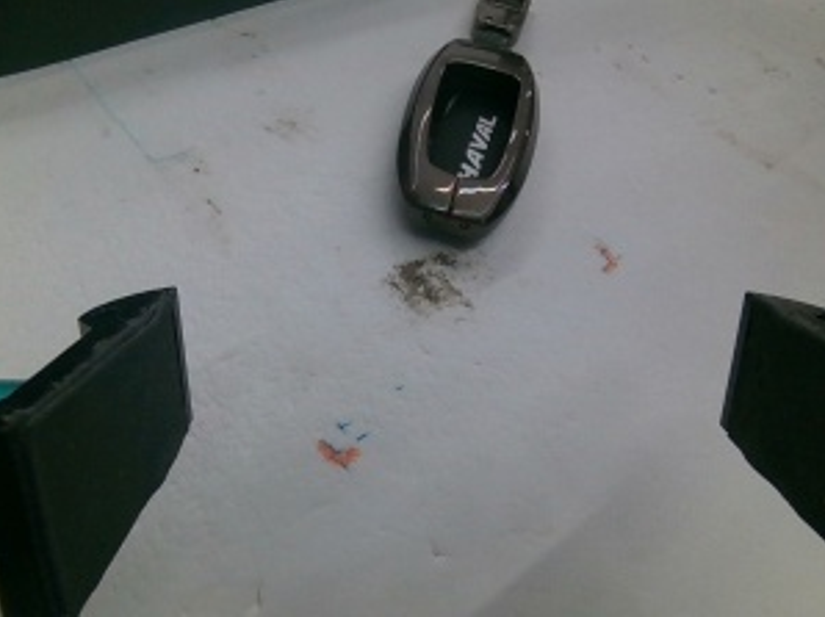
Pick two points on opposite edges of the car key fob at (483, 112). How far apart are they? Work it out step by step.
True size ≈ 4.0 cm
Opposite edges: (413, 95), (536, 126)
Size in the image = √((536 - 413)² + (126 - 95)²) = 127 px
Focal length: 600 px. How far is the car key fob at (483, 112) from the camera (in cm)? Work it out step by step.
Depth = focal length · true size / size in the image = 600 · 4.0 / 127 = 18.9 cm
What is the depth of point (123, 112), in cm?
18.9
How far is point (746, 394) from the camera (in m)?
0.088
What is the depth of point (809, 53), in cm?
28.0
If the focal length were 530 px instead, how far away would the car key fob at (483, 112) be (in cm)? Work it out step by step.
Depth = focal length · true size / size in the image = 530 · 4.0 / 127 = 16.7 cm
